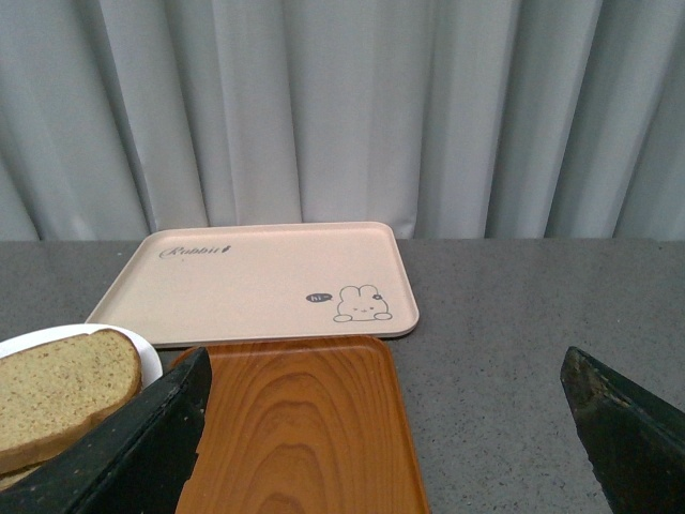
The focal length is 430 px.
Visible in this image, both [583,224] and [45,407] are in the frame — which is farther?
[583,224]

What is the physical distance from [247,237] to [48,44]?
34.5cm

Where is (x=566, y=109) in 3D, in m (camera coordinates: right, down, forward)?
(0.299, -0.204, 0.566)

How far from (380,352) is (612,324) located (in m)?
0.275

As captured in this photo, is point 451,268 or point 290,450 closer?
point 290,450

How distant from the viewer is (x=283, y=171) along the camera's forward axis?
24.42 inches

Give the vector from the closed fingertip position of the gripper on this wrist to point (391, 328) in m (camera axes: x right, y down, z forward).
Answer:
(0.046, 0.052, 0.381)

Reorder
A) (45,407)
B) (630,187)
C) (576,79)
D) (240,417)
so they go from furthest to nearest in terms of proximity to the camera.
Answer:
(630,187) → (576,79) → (240,417) → (45,407)

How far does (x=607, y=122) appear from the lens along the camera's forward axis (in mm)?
592

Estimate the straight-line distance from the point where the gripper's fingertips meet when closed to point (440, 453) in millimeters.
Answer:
292

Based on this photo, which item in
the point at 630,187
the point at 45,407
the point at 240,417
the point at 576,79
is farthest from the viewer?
the point at 630,187

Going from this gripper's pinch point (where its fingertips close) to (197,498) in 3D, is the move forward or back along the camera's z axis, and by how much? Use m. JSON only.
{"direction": "forward", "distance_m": 0.215}

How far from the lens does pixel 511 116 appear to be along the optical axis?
611mm

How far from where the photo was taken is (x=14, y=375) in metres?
0.336

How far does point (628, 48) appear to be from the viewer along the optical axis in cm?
54.1

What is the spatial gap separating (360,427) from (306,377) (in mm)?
78

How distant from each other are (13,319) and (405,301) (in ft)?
1.559

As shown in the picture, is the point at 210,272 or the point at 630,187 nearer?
the point at 210,272

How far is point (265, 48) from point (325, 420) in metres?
0.436

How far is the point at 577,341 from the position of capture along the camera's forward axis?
1.516 ft

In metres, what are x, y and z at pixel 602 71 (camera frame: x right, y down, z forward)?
(0.348, -0.257, 0.568)

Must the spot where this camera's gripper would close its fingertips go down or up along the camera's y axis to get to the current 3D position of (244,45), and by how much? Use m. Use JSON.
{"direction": "up", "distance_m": 0.286}

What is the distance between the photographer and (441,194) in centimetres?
65.7

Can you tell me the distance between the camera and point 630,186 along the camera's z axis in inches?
25.66

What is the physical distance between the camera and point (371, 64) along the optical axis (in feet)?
1.801

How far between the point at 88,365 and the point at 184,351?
0.321 ft

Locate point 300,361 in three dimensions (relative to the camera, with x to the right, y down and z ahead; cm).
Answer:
(-4.4, 10.2, 43.7)
